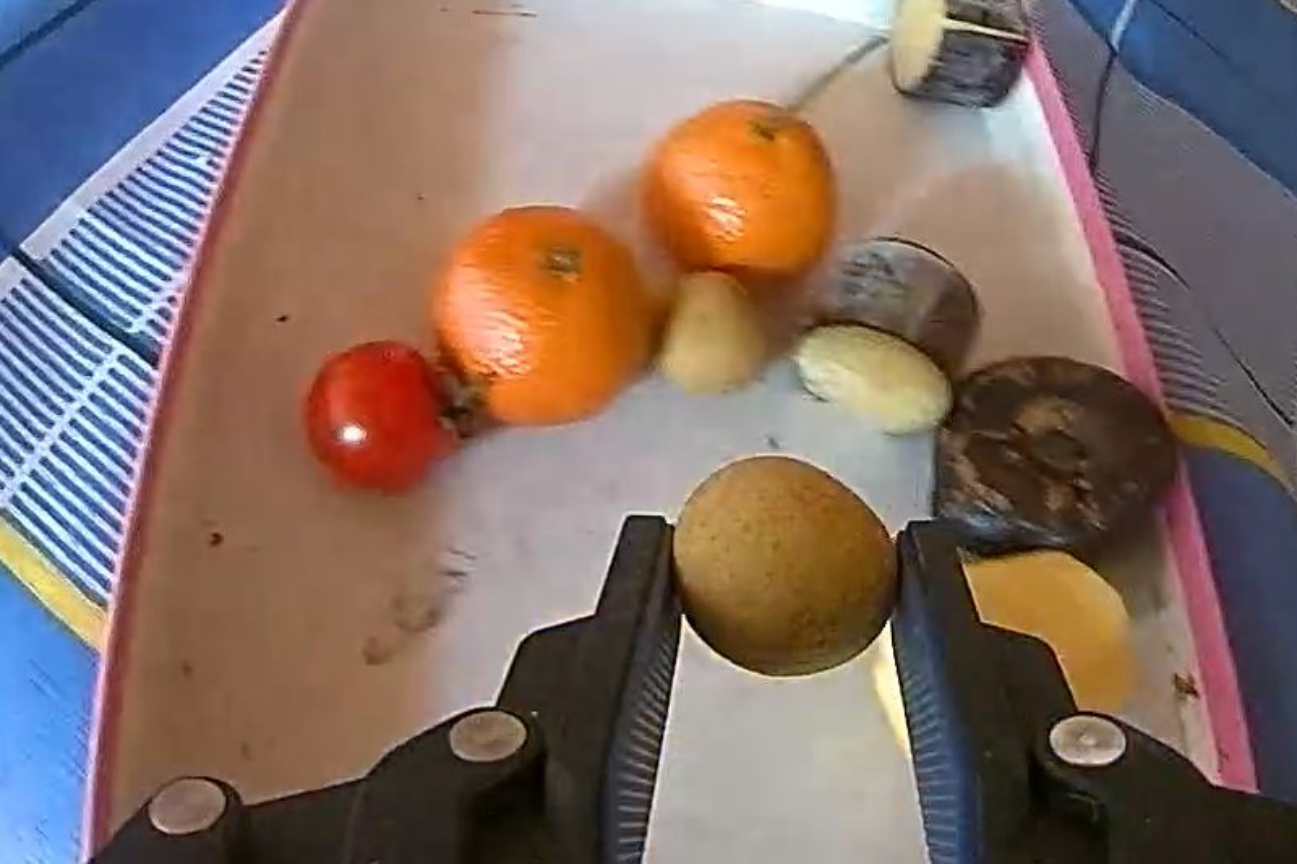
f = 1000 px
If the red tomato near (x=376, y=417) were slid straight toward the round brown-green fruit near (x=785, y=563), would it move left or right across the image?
Right.
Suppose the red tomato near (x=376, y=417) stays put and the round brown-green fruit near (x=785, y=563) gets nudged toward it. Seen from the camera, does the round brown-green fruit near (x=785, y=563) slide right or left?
Left.
